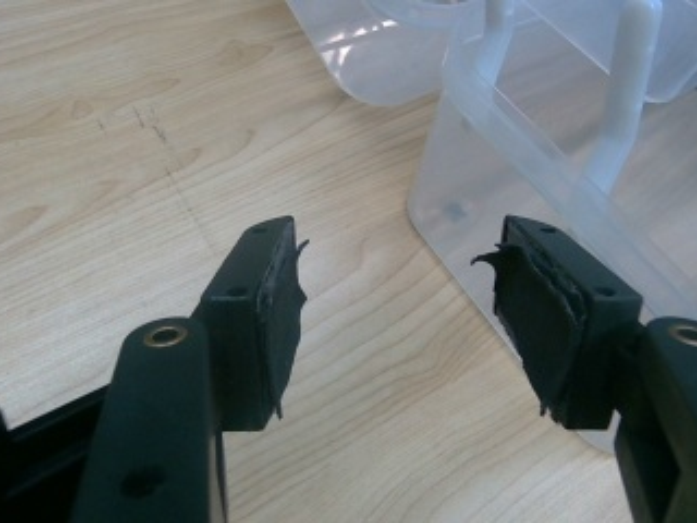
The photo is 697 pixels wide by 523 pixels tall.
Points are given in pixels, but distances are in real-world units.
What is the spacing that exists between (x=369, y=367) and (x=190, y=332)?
0.15 meters

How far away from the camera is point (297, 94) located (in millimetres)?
301

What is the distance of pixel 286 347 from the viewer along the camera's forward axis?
0.10m

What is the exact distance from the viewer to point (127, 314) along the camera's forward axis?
0.22m

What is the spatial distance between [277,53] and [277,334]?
0.907ft

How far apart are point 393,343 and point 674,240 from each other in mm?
188

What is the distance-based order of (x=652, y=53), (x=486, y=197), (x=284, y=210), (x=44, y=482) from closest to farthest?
(x=44, y=482) → (x=652, y=53) → (x=486, y=197) → (x=284, y=210)

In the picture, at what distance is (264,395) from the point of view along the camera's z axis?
0.08 m

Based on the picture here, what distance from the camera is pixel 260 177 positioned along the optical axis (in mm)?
267

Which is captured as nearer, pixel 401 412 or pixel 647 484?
pixel 647 484

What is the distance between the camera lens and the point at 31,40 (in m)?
0.30

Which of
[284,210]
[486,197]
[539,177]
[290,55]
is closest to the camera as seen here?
[539,177]

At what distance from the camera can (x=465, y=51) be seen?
0.17 metres

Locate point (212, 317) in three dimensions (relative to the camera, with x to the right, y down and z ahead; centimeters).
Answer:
(-2.3, 0.9, 7.9)

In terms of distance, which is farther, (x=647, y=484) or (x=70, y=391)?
(x=70, y=391)

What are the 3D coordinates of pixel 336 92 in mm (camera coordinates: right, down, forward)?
(-8, -109, 304)

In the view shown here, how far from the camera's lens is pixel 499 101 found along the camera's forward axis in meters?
0.17

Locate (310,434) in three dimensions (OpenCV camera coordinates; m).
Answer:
(-0.016, 0.074, 0.203)

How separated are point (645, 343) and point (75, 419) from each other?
0.09 meters

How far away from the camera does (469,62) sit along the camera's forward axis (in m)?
0.17

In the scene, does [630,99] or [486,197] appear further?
[486,197]

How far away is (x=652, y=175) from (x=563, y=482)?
0.21m

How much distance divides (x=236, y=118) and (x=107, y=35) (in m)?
0.11
